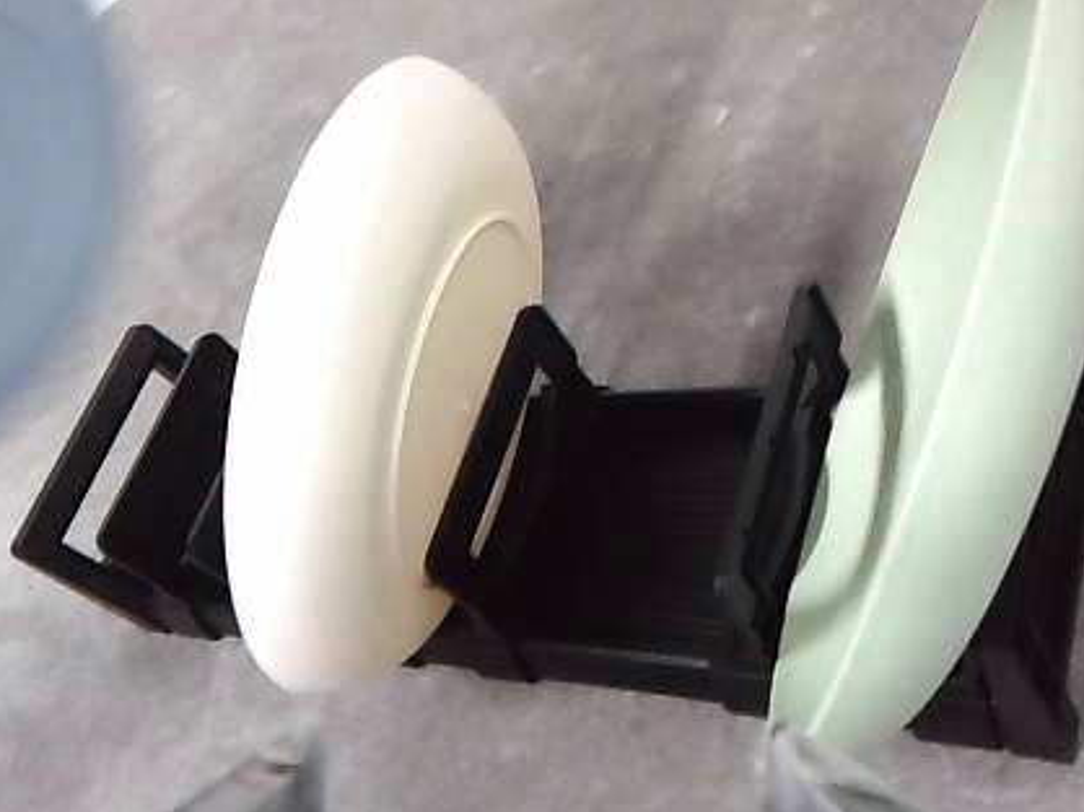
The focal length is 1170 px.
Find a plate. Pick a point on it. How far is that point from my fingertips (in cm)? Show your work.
Where the fingertips would meet: at (545, 756), depth ≈ 13.4 cm
Plate: at (403, 263), depth ≈ 29.5 cm
Ahead = object depth − fingertip depth = 29.5 − 13.4 = 16.1 cm
Right of the fingertips ≈ -3.6 cm
Down from the fingertips ≈ -9.3 cm
Straight-line distance = √(ahead² + right² + down²) = √(16.1² + (-3.6)² + (-9.3)²) = 18.9 cm
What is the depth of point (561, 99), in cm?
57.8
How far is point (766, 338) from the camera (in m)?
0.438
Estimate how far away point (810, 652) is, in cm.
33.5
